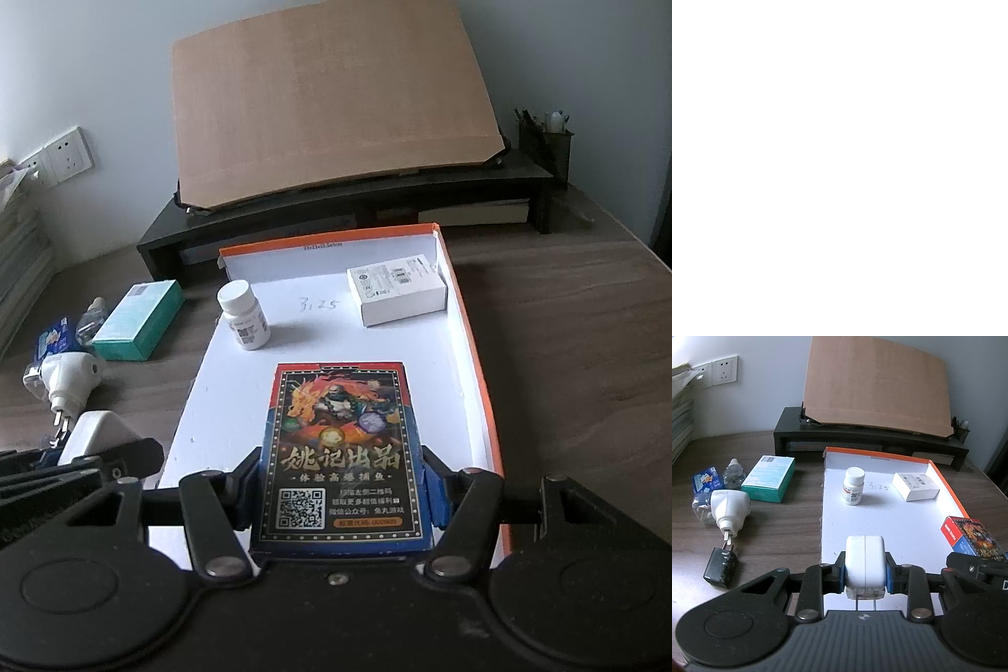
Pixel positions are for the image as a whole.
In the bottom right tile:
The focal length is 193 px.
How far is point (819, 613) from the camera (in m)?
0.061
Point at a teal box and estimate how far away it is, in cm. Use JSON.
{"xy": [769, 482], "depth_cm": 28.7}
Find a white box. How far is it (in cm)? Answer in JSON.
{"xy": [915, 486], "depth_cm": 35.9}
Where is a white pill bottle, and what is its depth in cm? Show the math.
Location: (854, 486)
Endpoints: (851, 505), (855, 467)
Size in pixels = sqrt((855 - 851)**2 + (505 - 467)**2) = 38 px
Real size ~ 6.5 cm
Distance = focal length * real size / size in pixels = 193 * 6.5 / 38 = 33.0 cm
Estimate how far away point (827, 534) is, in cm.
27.5
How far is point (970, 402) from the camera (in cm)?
59.2
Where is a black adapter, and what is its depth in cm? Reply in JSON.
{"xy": [720, 567], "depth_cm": 17.7}
